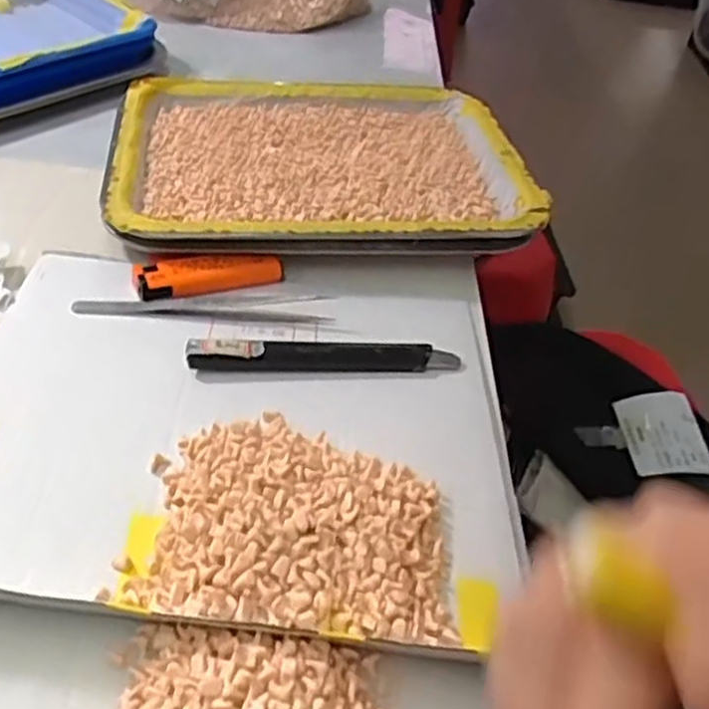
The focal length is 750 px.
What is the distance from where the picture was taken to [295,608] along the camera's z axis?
0.889 ft

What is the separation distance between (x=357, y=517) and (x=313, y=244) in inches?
6.61

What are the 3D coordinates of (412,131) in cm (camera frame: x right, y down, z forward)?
(4.1, -15.8, 51.9)

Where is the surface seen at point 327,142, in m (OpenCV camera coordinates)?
(-0.019, -0.146, 0.500)

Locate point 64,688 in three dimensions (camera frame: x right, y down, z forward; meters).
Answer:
(-0.097, 0.110, 0.256)

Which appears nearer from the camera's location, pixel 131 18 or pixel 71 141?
pixel 71 141

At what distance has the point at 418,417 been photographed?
14.40 inches

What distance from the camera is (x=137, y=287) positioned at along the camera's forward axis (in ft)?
1.257

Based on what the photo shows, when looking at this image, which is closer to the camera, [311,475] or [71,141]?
[311,475]

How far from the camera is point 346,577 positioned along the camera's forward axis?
283 mm

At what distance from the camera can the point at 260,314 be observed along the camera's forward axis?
1.271 ft

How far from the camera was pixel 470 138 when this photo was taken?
20.35 inches

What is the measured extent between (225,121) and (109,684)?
361mm

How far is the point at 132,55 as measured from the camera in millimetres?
545

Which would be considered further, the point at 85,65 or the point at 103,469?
the point at 85,65

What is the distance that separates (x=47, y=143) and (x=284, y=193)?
182 mm

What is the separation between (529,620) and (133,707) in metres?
0.138

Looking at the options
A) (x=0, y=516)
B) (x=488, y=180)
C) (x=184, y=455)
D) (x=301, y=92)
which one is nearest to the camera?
(x=0, y=516)

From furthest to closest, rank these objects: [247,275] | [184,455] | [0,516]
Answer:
1. [247,275]
2. [184,455]
3. [0,516]

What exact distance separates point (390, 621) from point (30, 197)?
0.340 metres

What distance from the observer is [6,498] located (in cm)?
29.1

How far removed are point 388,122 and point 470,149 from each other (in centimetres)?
6.3

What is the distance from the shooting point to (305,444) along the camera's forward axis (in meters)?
0.322
